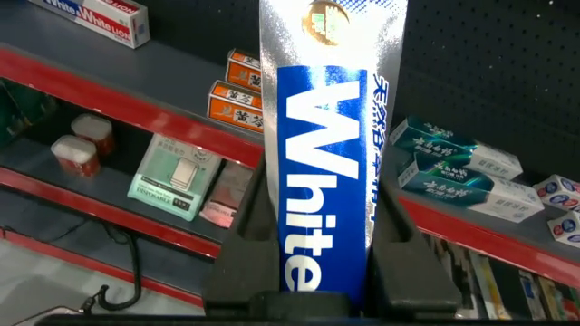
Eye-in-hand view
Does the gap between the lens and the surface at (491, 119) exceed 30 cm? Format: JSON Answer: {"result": true}
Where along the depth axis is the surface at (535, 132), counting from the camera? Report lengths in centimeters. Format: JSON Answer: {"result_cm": 65.2}
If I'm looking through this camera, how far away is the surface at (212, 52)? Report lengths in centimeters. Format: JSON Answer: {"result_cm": 53.3}
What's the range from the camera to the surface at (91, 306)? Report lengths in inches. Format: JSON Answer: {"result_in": 37.8}
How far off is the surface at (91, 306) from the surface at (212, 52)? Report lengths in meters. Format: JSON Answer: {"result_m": 0.929}
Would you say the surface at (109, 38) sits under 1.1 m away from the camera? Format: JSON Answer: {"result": true}
